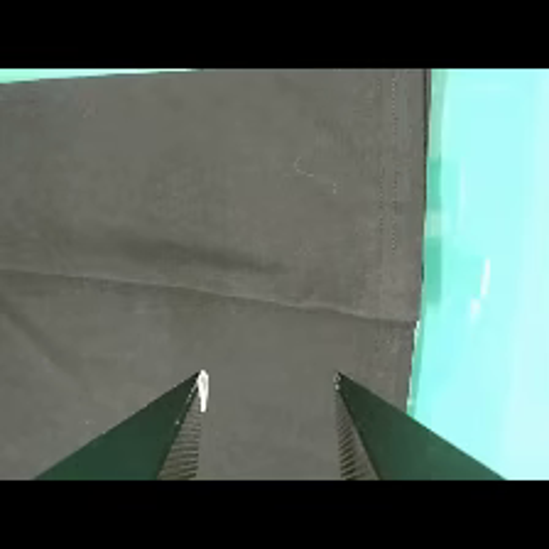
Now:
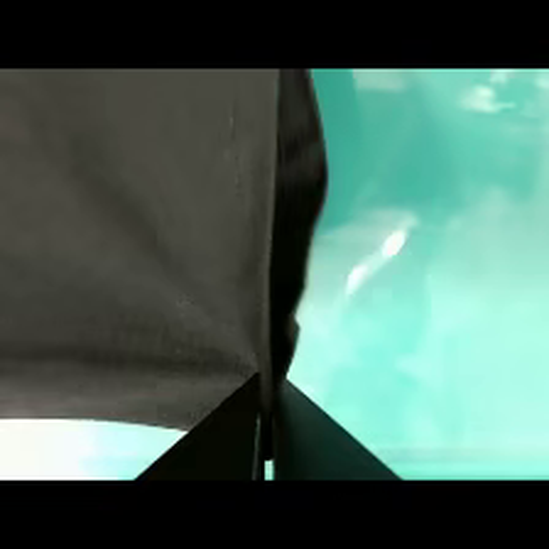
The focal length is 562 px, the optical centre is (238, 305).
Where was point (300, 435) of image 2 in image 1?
on the gripper
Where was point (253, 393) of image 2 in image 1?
on the gripper
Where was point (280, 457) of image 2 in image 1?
on the gripper
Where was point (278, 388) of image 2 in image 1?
on the gripper
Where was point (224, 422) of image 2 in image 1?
on the gripper
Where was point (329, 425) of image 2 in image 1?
on the gripper
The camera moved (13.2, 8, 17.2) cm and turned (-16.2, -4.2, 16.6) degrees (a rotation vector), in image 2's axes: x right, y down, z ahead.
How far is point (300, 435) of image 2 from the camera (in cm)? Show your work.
Same point in image 1: it moves with the camera, so can't triangulate
Depth ≈ 12.1 cm
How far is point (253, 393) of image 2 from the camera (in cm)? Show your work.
Same point in image 1: it moves with the camera, so can't triangulate
Depth ≈ 14.8 cm
